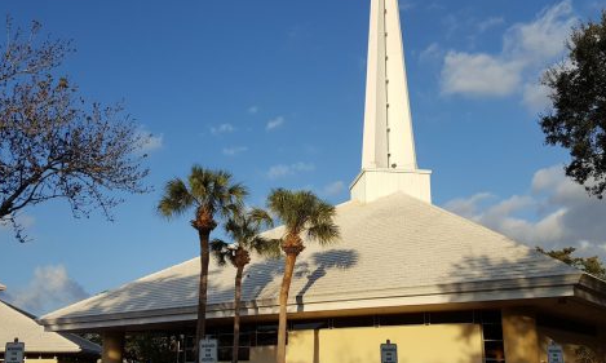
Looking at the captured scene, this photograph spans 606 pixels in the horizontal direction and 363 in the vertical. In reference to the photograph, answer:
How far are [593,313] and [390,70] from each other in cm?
2208

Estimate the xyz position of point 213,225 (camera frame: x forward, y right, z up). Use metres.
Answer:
(25.77, -3.24, -1.60)

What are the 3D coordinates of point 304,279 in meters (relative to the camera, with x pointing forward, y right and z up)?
(29.73, 0.05, -4.12)

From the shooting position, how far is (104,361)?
123 ft

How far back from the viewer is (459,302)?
80.7ft

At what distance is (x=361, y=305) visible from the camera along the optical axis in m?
26.4

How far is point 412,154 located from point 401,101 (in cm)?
376

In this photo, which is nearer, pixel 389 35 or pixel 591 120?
pixel 591 120

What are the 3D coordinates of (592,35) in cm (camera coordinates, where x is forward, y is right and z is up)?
(1972, 797, 402)

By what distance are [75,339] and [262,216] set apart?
91.4 feet

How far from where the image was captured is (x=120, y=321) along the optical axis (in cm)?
3274

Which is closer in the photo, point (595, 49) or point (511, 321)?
point (595, 49)

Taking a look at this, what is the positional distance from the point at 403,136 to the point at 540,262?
19.4m

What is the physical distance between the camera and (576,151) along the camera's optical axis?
19078mm

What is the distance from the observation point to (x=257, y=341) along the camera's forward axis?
32.0 m

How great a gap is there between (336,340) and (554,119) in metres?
13.6

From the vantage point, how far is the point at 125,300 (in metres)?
34.9

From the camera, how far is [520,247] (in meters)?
26.7

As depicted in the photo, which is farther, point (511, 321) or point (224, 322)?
point (224, 322)

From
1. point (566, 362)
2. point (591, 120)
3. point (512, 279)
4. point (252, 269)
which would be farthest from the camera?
point (252, 269)

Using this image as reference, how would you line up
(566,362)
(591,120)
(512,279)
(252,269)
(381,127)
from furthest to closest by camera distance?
(381,127), (252,269), (566,362), (512,279), (591,120)

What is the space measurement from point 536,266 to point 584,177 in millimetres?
4469

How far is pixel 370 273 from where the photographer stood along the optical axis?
2787 centimetres
